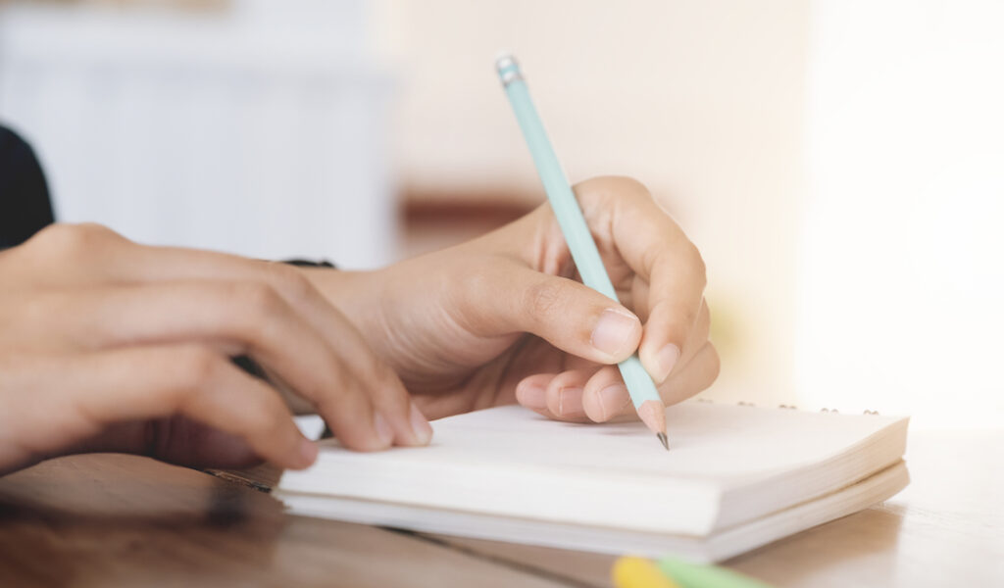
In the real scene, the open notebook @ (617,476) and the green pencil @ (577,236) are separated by 155 millimeters, point to point.
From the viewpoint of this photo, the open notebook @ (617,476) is 389 millimeters away.
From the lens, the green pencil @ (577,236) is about 526 millimeters away.
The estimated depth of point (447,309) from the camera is 559 millimeters.
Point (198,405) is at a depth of 401 millimeters.
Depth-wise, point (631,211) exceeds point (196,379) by 160 millimeters.
